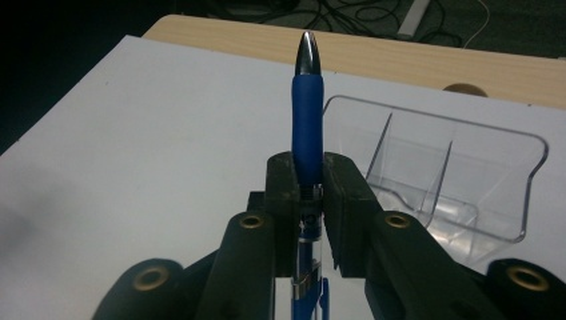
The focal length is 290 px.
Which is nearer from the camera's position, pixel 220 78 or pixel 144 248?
pixel 144 248

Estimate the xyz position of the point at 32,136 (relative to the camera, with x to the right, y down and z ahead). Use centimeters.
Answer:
(-37.2, -3.4, 42.8)

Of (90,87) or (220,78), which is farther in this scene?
(90,87)

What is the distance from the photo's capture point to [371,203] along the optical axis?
74 millimetres

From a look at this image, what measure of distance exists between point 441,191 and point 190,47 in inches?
16.31

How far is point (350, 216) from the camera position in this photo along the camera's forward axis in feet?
0.246

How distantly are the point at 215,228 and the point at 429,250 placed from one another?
0.833 ft

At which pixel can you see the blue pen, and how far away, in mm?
(307, 126), 92 mm

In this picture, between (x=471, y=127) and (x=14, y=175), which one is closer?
(x=471, y=127)

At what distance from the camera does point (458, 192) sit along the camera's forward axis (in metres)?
0.248

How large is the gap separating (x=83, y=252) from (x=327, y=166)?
32.6 cm

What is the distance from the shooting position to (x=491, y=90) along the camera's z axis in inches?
13.02

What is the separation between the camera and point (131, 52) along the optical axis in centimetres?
49.4

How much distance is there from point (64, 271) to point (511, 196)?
40.1 centimetres

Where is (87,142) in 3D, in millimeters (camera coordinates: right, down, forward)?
(-269, -24, 397)

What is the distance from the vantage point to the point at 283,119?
344 millimetres

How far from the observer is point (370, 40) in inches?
16.33

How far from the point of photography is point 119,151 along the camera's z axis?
0.375 metres
